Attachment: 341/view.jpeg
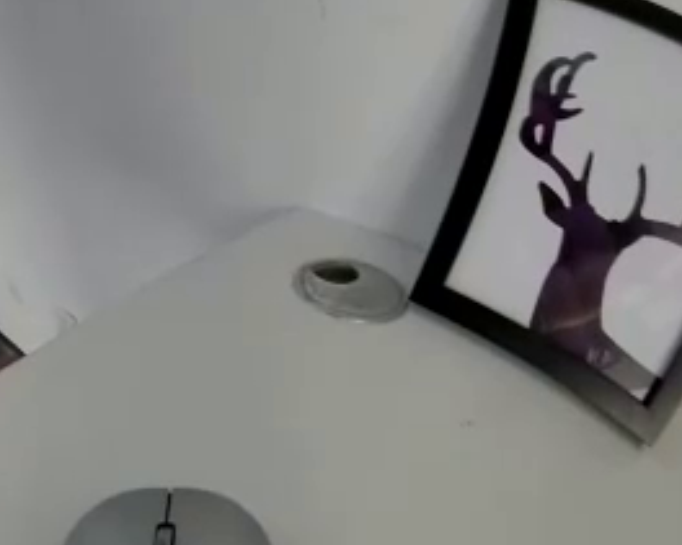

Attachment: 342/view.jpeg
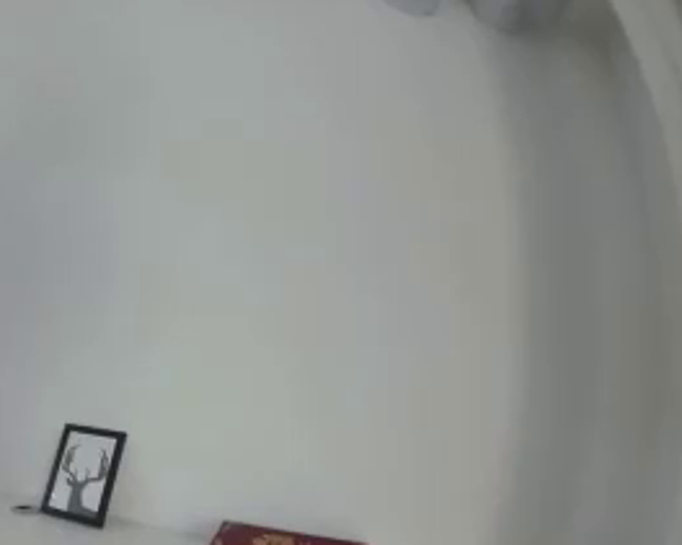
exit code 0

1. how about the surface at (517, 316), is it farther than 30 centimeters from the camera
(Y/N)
Y
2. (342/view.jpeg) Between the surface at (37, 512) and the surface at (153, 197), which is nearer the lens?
the surface at (37, 512)
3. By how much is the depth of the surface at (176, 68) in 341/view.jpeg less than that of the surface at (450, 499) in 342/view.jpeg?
32.0 centimeters
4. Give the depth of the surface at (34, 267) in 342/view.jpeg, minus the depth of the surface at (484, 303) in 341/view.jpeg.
52.0 centimeters
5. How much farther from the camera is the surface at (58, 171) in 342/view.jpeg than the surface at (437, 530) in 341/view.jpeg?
70.8 centimeters
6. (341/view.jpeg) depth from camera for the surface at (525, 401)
19.6 centimeters
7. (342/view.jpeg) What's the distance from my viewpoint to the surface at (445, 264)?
79.5 centimeters
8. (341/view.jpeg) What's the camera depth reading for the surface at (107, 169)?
43.3 centimeters
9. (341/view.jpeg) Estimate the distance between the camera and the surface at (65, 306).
63.3 centimeters
